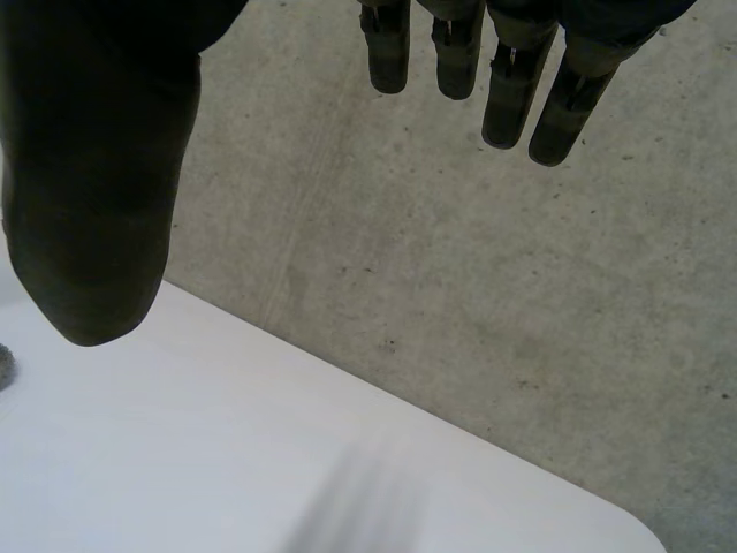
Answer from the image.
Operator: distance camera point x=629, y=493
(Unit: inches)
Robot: around 25.3 inches
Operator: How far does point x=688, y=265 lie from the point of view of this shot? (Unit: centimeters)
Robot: around 58.1 centimeters
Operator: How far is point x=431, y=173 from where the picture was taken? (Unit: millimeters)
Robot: around 652 millimeters
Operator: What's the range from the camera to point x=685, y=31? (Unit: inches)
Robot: around 21.5 inches
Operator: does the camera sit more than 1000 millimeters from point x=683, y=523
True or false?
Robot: false
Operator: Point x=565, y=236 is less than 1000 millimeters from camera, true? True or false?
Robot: true
